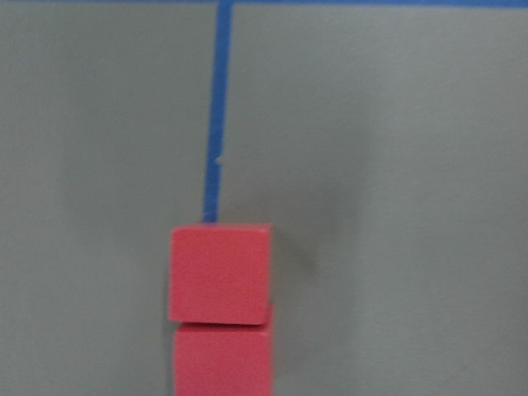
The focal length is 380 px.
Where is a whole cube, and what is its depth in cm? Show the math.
Pixel: (219, 278)
Edge pixels: (170, 271), (269, 274)
Span in the image = √((269 − 170)² + (274 − 271)²) = 99 px
Physical span ≈ 5.4 cm
Distance = focal length × physical span / span in the image = 380 × 5.4 / 99 = 20.7 cm
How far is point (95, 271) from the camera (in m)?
0.27
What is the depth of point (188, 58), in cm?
26.2
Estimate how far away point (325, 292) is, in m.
0.26
